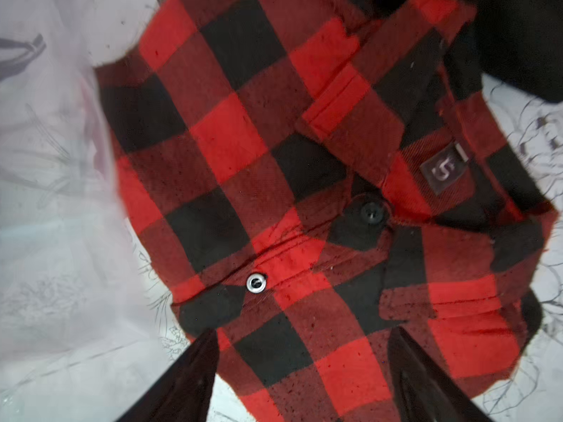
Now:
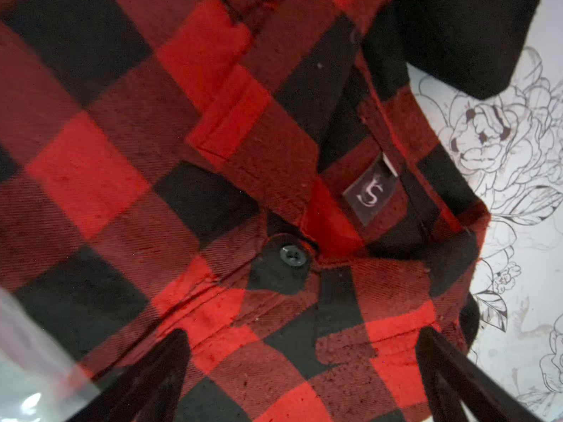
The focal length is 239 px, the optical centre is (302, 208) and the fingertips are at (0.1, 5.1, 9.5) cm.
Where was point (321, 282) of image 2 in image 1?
[393, 238]
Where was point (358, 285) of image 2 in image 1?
[426, 245]
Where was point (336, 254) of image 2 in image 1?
[408, 216]
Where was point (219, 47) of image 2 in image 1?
[335, 52]
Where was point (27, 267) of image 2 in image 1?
[182, 195]
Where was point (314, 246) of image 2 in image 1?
[390, 207]
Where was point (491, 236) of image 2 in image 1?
[560, 243]
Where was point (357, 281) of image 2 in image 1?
[426, 241]
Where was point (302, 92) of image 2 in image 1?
[395, 84]
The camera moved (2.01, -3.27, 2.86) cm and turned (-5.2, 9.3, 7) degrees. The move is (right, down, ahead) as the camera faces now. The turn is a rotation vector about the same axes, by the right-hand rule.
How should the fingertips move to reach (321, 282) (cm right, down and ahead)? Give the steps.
Same point in image 1: (393, 238)
Lens distortion: small
With the camera's turn undone = (393, 238) rotated by (5.2, -9.3, -7) degrees = (352, 207)
Parallax in y = 207 - 282 = -75 px
Pixels from centre = 207 - 208 = -1 px
Depth = (focal length * move down - pixels from centre * move ahead) / parallax = (239 * (-3.27) - (-1) * 2.86) / (-75) = (-781.53 - (-2.86)) / (-75) = -778.67 / (-75) = 10.4 cm
Right of the camera: about 0.8 cm
Down from the camera: about 3.0 cm
From the fingertips = (right, down, depth) - fingertips = (0.8, 3.0, 10.4) - (0.1, 5.1, 9.5) = (0.7, -2.1, 0.9) cm
Between the fingers? no
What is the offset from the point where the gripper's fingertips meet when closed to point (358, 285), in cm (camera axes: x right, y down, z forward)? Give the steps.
Same point in image 1: (426, 245)
Lens distortion: small
With the camera's turn undone = (426, 245) rotated by (5.2, -9.3, -7) degrees = (382, 209)
Parallax in y = 209 - 285 = -76 px
Pixels from centre = 209 - 208 = 1 px
Depth = (focal length * move down - pixels from centre * move ahead) / parallax = (239 * (-3.27) - 1 * 2.86) / (-76) = (-781.53 - 2.86) / (-76) = -784.39 / (-76) = 10.3 cm
Right of the camera: about 2.4 cm
Down from the camera: about 3.1 cm
From the fingertips = (right, down, depth) - fingertips = (2.4, 3.1, 10.3) - (0.1, 5.1, 9.5) = (2.3, -2.0, 0.8) cm
Between the fingers? no
